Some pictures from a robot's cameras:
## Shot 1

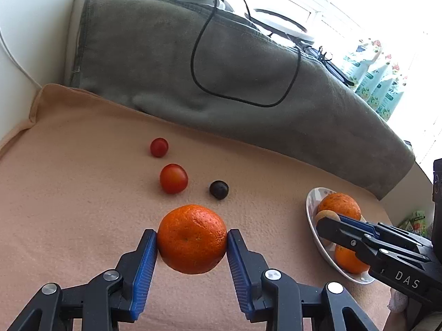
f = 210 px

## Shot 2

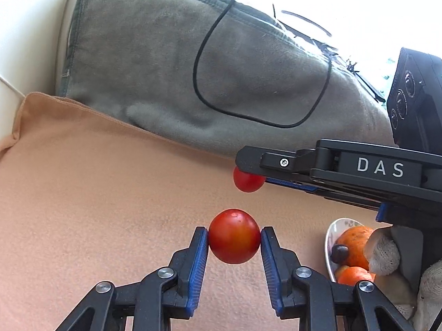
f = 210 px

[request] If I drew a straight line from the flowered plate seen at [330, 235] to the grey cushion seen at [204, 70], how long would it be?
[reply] 25.4 cm
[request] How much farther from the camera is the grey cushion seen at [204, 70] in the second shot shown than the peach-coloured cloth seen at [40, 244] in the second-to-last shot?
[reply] 6.6 cm
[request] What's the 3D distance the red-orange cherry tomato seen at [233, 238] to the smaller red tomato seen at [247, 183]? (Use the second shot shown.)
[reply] 5.9 cm
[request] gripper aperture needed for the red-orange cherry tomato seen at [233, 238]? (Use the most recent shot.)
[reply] 2.9 cm
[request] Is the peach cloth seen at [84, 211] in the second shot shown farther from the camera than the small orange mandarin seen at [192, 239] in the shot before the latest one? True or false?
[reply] true
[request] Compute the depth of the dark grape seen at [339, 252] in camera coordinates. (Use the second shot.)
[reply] 22.3 cm
